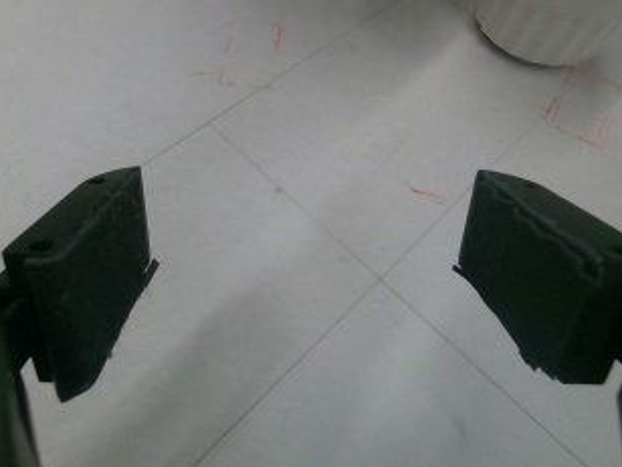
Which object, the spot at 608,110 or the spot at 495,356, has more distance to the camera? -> spot at 608,110
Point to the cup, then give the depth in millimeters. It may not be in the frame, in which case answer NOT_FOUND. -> 556,29, 193 millimetres
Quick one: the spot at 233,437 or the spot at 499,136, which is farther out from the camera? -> spot at 499,136
